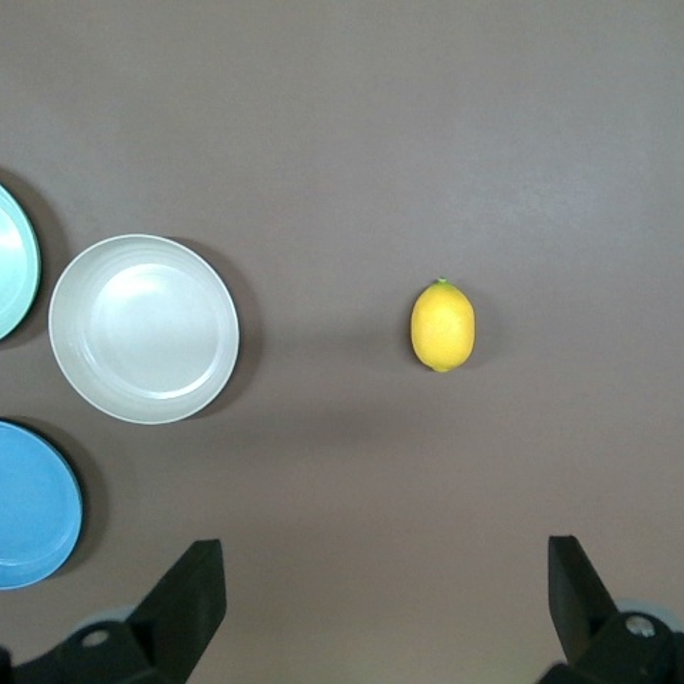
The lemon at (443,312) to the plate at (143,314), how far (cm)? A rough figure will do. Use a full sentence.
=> The real-world distance between the lemon at (443,312) and the plate at (143,314) is approximately 32 centimeters.
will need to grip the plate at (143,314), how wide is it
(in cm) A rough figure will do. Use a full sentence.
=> From the image, the width of the plate at (143,314) is estimated at 20 centimeters.
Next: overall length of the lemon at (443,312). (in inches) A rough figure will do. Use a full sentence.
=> The longest visible dimension of the lemon at (443,312) is 4 inches.
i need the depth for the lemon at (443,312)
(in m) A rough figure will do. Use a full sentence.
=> The lemon at (443,312) appears at a camera distance of 0.52 meters.
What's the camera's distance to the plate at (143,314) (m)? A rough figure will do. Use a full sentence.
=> The plate at (143,314) lies at roughly 0.58 meters from the camera.
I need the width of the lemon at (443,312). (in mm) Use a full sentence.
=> For the lemon at (443,312), the width is 62 millimeters.
